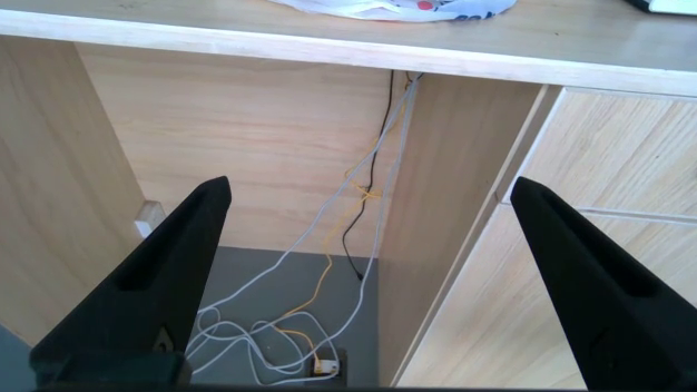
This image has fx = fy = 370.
Would you say point (302, 292) or point (596, 117) is farther from the camera?
point (302, 292)
Would you say point (421, 282) or point (477, 120) is farther from the camera?
point (421, 282)
Would you say point (266, 252) or point (460, 205) is farther from the camera?
point (266, 252)
From where this photo was taken, how far away is point (278, 322)?
1084 mm
Can you estimate how far point (302, 292) is from point (460, 205)?
784 mm
